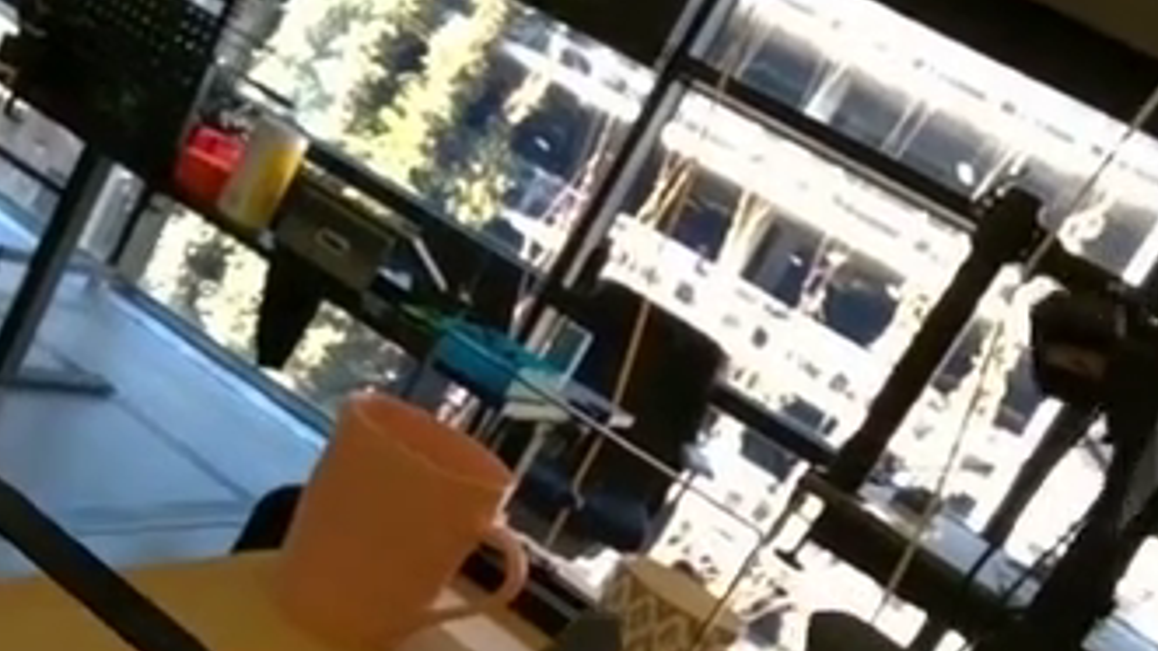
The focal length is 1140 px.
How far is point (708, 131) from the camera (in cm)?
313.6
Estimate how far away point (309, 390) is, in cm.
350.6
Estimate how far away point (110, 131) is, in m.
2.085
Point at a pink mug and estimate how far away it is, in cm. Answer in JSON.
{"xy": [397, 516], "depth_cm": 50.9}
